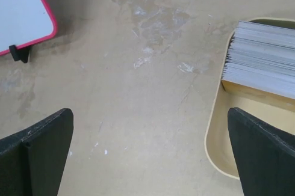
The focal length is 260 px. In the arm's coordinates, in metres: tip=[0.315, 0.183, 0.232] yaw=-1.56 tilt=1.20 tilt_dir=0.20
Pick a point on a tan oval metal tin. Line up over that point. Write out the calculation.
Tan oval metal tin: at (214, 142)
Going straight down, the gripper lands at: (221, 136)
Error right in the image ≈ -0.008 m
Error up in the image ≈ -0.007 m
Image right, in the arm's axes = (cos(yaw), sin(yaw)) = (cos(-1.56), sin(-1.56)) = (0.011, -1.000)
Image up, in the arm's axes = (-sin(yaw), cos(yaw)) = (1.000, 0.011)
Move = error right × image right + error up × image up = -0.008 × (0.011, -1.000) + (-0.007) × (1.000, 0.011) = (-0.007, 0.008) m
Target = tip + move = (0.315, 0.183) + (-0.007, 0.008) = (0.308, 0.191) m
Distance to move = √((-0.007)² + 0.008²) = 0.011 m
Lined up already (within 0.02 m)? 0.011 < 0.02, so yes
